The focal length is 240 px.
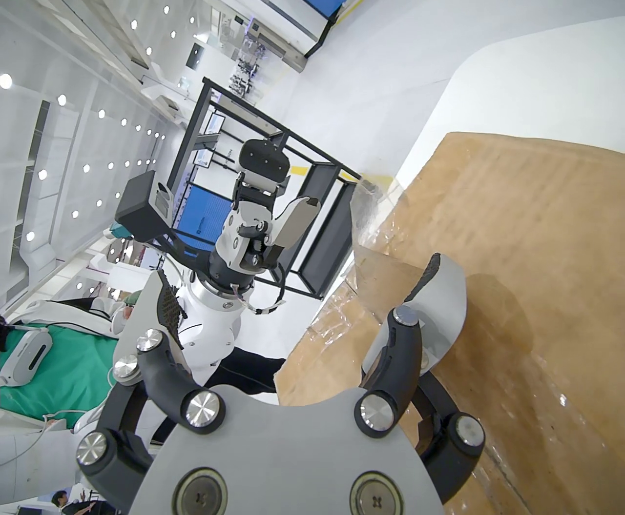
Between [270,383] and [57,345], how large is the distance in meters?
0.618

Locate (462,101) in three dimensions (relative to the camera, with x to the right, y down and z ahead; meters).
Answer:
(0.241, -0.218, 0.309)

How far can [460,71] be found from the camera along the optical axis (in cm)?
32.3

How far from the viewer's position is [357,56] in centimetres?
220.4

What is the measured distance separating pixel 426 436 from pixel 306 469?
4.3 centimetres

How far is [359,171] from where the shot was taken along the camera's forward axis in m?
1.644

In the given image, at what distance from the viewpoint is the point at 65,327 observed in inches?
26.27

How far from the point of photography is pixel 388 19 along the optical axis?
1.893 m

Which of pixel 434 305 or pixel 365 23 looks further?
pixel 365 23

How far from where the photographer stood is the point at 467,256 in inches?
4.16

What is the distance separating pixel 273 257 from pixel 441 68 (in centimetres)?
171.3

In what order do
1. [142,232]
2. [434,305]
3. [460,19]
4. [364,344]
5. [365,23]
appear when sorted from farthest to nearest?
1. [365,23]
2. [460,19]
3. [142,232]
4. [364,344]
5. [434,305]

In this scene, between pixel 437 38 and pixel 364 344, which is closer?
pixel 364 344

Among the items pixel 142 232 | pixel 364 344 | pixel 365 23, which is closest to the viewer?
pixel 364 344

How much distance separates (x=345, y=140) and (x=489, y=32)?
108.9 cm

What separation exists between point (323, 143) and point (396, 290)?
240.3 centimetres

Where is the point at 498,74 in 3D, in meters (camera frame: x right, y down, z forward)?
(0.266, -0.232, 0.268)

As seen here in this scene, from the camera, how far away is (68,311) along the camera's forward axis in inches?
27.02

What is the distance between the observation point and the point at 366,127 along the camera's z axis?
171.4cm

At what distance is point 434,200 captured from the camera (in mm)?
129

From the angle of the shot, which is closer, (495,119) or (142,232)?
(142,232)

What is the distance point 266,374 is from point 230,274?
0.701m

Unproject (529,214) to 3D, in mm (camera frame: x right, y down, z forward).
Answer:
(97, -16, 88)
